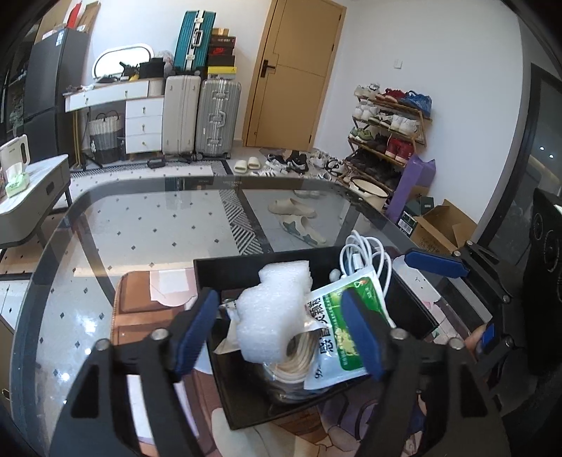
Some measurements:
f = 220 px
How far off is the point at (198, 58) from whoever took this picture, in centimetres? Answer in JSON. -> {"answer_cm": 125.4}
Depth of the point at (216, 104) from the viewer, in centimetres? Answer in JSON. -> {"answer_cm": 152.7}
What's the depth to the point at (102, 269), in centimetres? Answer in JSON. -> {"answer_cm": 20.0}
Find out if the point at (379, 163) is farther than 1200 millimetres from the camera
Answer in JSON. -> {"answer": true}
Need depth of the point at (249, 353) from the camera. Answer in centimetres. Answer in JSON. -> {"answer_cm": 9.9}
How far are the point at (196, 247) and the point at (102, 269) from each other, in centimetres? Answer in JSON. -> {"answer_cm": 13.6}
